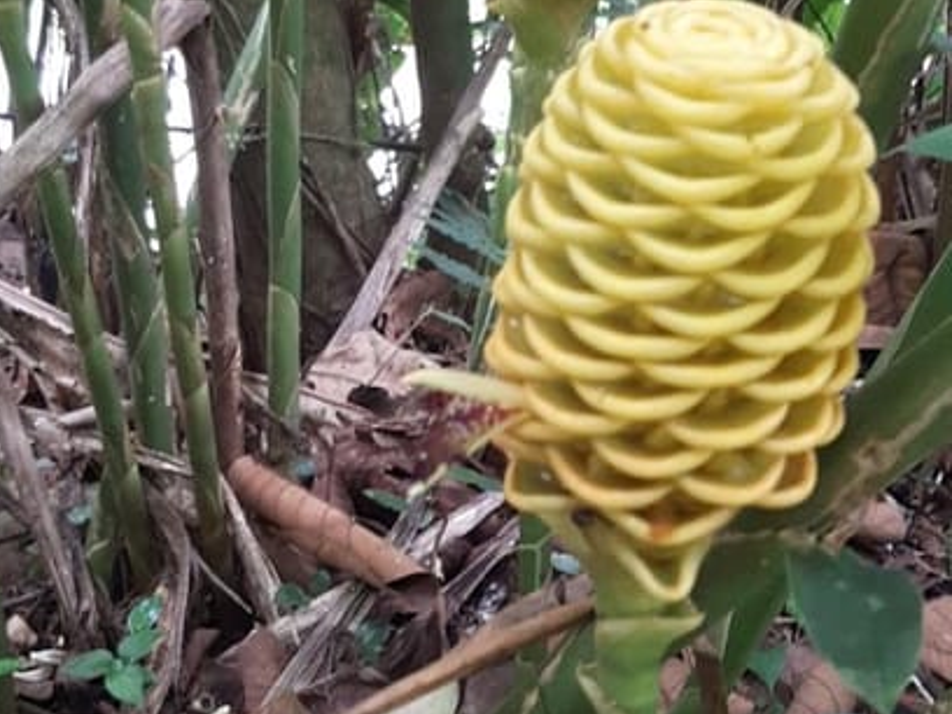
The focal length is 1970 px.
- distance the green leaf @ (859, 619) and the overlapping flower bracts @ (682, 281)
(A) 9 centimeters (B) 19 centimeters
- B
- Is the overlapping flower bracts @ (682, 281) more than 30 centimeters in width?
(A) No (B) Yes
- A
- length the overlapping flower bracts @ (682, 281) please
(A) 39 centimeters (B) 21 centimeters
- B
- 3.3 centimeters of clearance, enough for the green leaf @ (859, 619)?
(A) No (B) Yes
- A
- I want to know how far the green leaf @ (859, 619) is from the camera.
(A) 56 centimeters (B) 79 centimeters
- B
